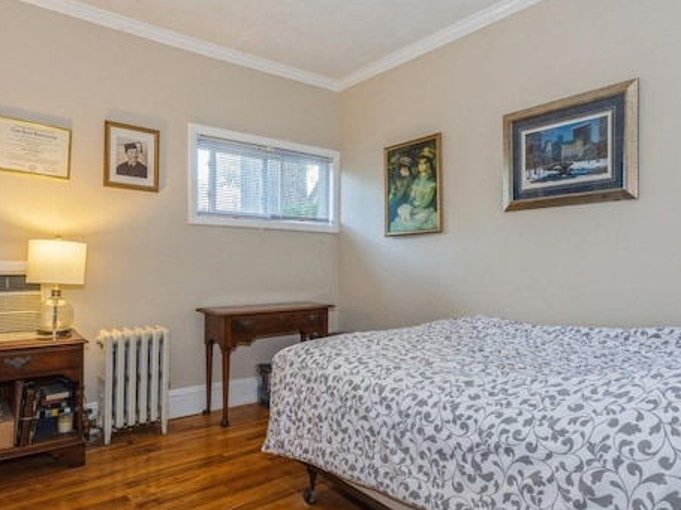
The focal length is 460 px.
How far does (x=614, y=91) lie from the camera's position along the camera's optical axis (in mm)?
2331

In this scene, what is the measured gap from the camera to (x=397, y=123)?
362cm

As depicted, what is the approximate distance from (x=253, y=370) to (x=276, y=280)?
743mm

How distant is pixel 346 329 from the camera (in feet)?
13.3

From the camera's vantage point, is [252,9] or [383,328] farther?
[383,328]

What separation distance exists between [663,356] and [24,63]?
3624mm

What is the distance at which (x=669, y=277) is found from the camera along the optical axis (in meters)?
2.14

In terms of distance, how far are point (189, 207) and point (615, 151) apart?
2693mm

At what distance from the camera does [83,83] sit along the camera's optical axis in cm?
299

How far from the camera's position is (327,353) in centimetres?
202

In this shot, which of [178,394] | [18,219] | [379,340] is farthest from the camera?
[178,394]

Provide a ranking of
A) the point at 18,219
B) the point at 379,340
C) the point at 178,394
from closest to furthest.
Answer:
the point at 379,340
the point at 18,219
the point at 178,394

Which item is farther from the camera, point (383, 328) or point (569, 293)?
point (383, 328)

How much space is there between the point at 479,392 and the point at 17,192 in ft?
9.19

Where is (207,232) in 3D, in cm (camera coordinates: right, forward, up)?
(-98, 345, 16)

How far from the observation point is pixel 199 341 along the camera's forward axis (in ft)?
11.1

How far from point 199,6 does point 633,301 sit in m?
3.00

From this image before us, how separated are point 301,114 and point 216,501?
3013 mm

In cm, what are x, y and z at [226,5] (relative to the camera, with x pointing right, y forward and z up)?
(-69, 293, 152)

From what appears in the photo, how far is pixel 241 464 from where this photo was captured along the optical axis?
2474 millimetres

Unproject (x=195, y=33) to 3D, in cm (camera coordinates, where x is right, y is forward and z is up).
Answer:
(-100, 330, 152)

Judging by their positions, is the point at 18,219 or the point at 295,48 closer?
the point at 18,219

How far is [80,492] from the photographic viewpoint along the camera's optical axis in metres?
2.16
